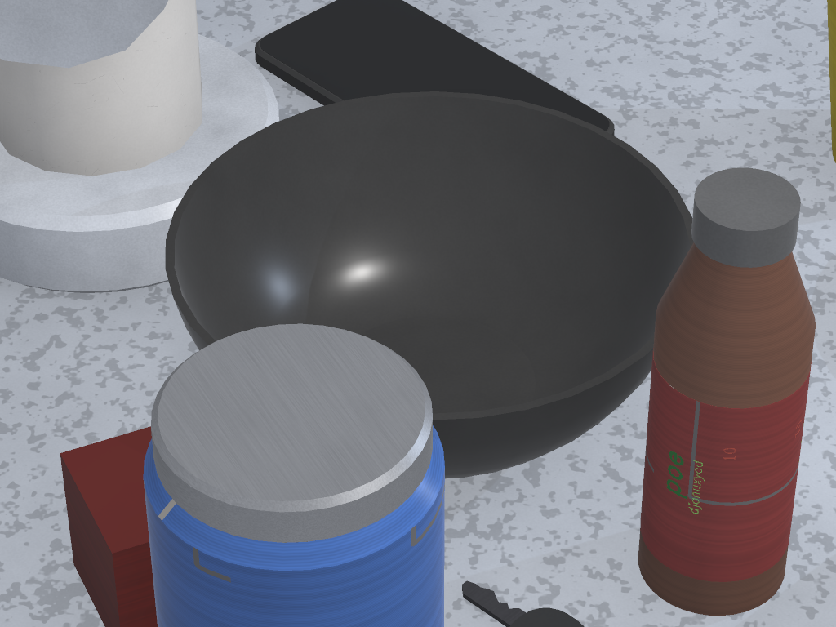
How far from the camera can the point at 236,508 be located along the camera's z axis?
66.1 centimetres

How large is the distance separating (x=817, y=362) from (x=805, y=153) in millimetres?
125

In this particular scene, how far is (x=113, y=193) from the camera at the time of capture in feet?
2.99

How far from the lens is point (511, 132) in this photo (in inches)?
35.68

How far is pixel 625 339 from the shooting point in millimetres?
866

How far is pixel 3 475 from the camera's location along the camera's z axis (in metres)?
0.85

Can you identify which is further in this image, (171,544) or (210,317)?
(210,317)

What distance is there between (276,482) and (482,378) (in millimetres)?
224

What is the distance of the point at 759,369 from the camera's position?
734 mm

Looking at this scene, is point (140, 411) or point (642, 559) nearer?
point (642, 559)

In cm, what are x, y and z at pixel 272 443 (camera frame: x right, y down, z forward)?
(-3.9, 3.4, 67.6)

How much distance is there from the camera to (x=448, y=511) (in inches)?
32.86

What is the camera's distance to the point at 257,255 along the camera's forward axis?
2.921 feet

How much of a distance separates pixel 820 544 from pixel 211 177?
0.24 m

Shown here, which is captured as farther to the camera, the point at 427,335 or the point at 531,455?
the point at 427,335

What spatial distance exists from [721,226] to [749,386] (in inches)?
2.05

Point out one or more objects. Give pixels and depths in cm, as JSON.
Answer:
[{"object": "bowl", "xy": [445, 256], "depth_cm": 91.6}, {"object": "jar", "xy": [295, 486], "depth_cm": 66.4}]

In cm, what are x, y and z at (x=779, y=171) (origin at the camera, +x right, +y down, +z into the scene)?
(13.9, -5.5, 98.0)
